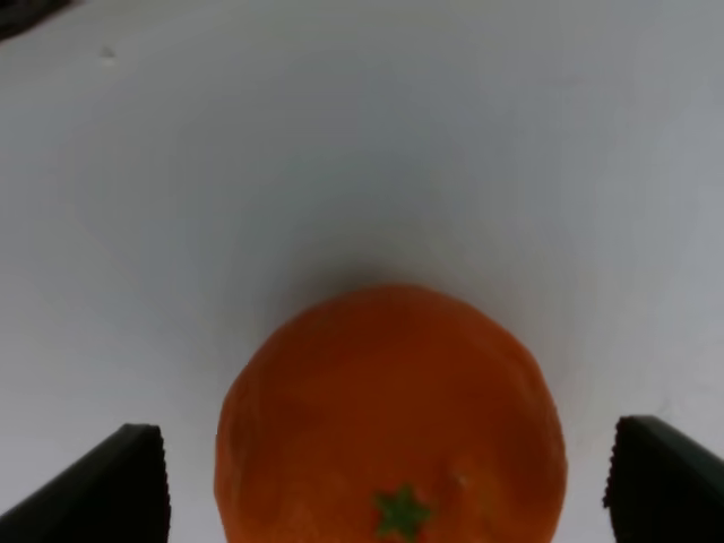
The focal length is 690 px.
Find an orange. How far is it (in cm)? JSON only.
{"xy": [390, 417], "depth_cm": 11.7}
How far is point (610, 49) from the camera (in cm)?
16.1
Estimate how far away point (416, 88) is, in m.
0.164
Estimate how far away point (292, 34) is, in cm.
16.3
